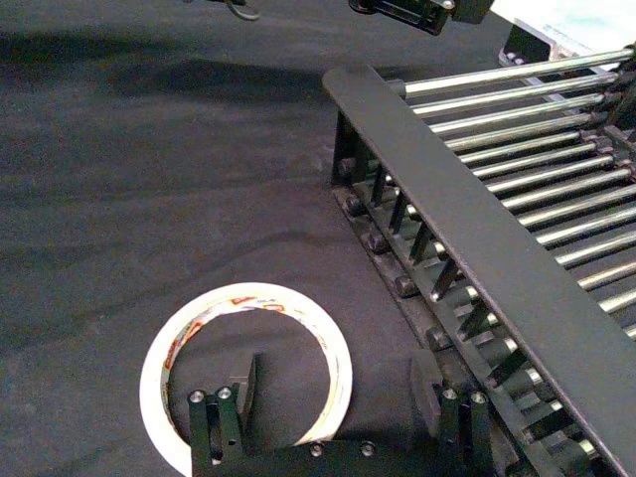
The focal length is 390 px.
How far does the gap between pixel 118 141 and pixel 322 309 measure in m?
0.21

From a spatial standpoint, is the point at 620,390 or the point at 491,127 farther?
the point at 491,127

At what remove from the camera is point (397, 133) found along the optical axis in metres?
0.17

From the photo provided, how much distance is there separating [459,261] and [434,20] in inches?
6.23

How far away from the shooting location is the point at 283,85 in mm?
355

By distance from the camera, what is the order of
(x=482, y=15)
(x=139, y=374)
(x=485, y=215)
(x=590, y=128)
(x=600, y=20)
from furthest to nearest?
(x=600, y=20)
(x=590, y=128)
(x=482, y=15)
(x=139, y=374)
(x=485, y=215)

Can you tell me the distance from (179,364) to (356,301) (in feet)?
0.31

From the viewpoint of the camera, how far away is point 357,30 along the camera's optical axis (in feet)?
1.47

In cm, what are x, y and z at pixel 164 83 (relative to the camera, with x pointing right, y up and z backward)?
(-13.9, 14.3, -34.7)

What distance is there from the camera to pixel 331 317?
20.3 centimetres

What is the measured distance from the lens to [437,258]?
0.20 metres

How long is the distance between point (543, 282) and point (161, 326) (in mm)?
168

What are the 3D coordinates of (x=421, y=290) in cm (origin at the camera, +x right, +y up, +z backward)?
(5.0, -2.3, -19.1)

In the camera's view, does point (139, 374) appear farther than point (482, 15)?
No

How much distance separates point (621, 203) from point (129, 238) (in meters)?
0.32

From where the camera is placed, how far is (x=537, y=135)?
296mm

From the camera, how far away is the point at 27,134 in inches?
11.36

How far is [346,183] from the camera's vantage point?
0.832 feet

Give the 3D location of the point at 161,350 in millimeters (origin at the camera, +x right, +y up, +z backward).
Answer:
(-73, -49, -178)

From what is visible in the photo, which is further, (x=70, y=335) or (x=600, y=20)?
(x=600, y=20)

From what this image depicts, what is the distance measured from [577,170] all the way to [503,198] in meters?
0.07

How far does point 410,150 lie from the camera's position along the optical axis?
0.521 feet

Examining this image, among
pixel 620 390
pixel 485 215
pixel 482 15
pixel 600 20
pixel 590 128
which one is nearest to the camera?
pixel 620 390
